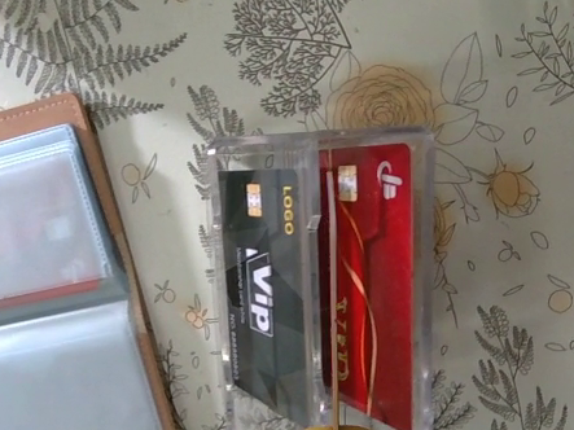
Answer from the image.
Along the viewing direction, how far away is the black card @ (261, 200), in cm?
17.0 centimetres
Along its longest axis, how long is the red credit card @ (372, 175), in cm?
8.4 centimetres
